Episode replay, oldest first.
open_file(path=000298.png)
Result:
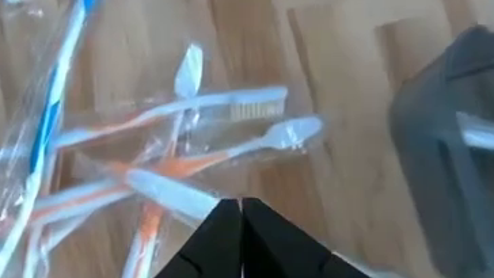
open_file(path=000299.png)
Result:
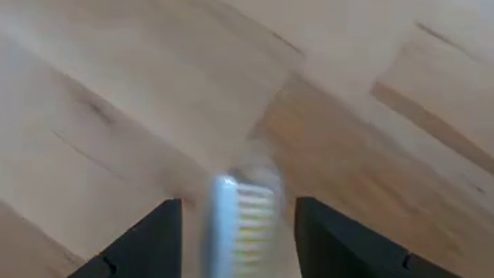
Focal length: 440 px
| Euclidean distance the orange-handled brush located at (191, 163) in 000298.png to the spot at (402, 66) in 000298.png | 0.13 metres |
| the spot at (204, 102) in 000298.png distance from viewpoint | 0.23 metres |
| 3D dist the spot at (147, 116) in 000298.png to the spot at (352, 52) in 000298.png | 0.12 metres |
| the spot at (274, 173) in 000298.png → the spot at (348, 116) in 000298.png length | 0.05 metres |
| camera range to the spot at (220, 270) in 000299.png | 0.13 metres |
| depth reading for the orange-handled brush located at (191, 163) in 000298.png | 0.24 metres |
